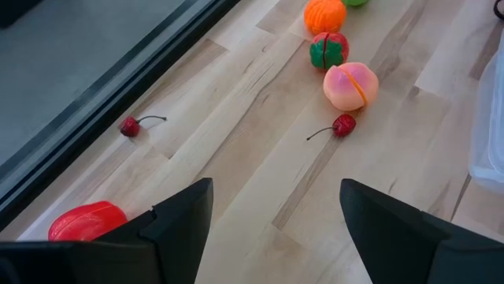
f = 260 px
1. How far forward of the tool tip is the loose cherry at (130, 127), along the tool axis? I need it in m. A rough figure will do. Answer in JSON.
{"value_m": 0.19}
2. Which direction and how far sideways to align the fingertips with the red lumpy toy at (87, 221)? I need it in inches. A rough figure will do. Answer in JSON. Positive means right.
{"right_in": -6}
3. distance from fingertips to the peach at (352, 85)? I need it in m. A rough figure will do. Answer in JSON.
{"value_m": 0.19}
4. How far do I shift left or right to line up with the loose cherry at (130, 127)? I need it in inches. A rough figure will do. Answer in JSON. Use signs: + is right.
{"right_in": -6}
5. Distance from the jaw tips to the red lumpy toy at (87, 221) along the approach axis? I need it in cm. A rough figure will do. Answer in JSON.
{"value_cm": 9}
